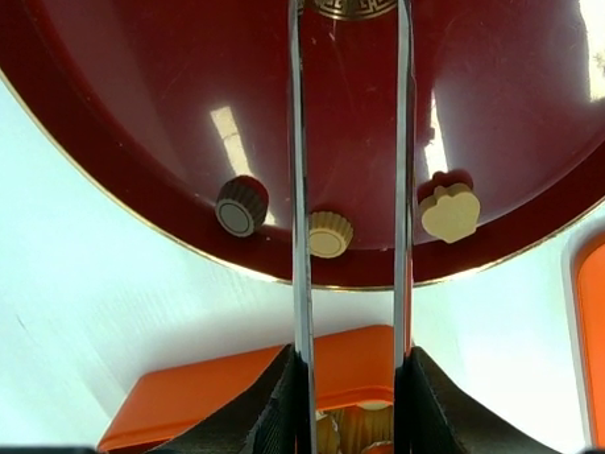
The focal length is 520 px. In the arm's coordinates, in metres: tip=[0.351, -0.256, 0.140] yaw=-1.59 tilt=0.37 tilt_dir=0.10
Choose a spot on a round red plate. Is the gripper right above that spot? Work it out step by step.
Round red plate: at (555, 81)
Where the gripper would land: (366, 213)
Gap right in the image: about 0.080 m
Gap up in the image: about 0.063 m
Image right, in the arm's axes = (cos(yaw), sin(yaw)) = (cos(-1.59), sin(-1.59)) = (-0.019, -1.000)
Image up, in the arm's axes = (-sin(yaw), cos(yaw)) = (1.000, -0.019)
Move = gap right * image right + gap up * image up = 0.080 * (-0.019, -1.000) + 0.063 * (1.000, -0.019) = (0.061, -0.081) m
New position = tip + move = (0.351, -0.256) + (0.061, -0.081) = (0.412, -0.337) m
Distance to move = sqrt(0.061^2 + (-0.081)^2) = 0.101 m
Lined up (within 0.02 m)? 0.101 >= 0.02, so no
